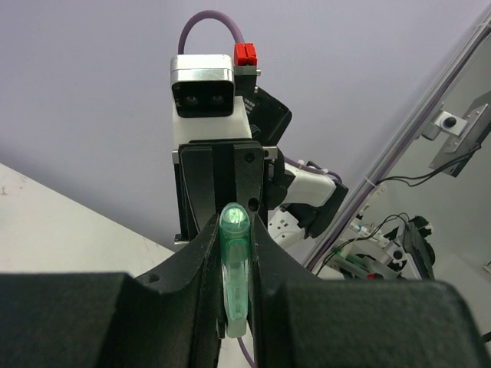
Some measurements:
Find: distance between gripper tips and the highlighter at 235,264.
Around 1.6 cm, I'd say.
